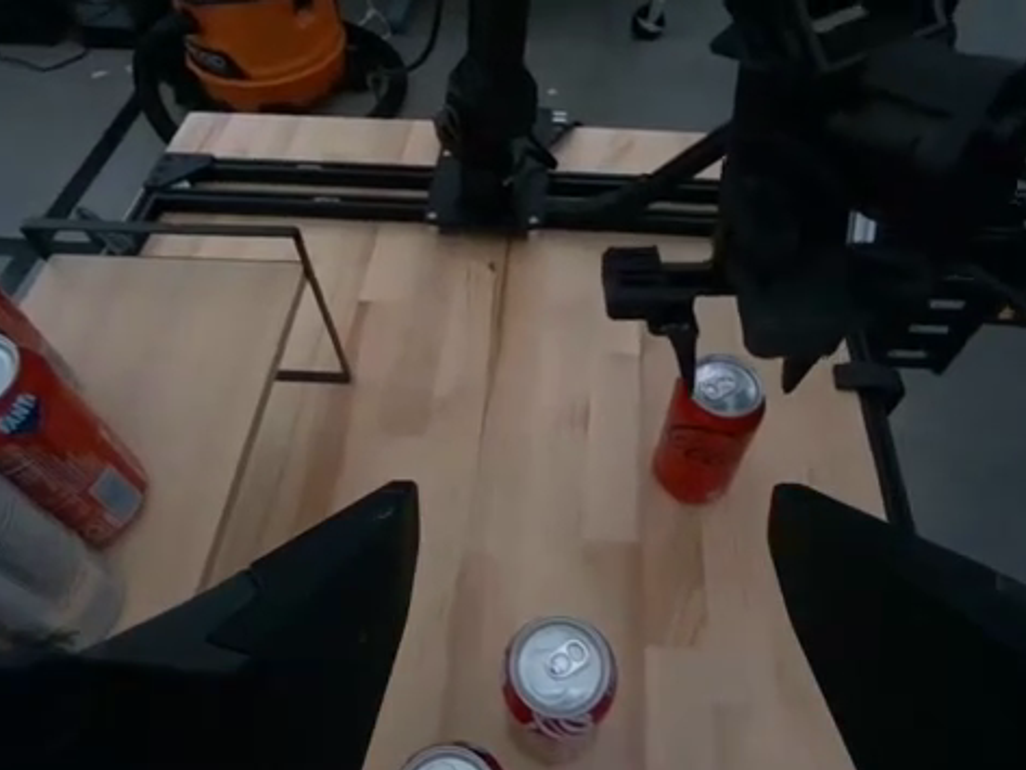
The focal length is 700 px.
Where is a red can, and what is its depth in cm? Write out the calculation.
Pixel: (558, 664)
Opposite edges: (504, 690), (614, 690)
Apparent size = 614 - 504 = 110 px
True size ≈ 5.9 cm
Distance from the camera = focal length · true size / apparent size = 700 · 5.9 / 110 = 37.5 cm
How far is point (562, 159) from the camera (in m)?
0.820
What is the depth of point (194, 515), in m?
0.400
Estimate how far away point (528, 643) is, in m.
0.383
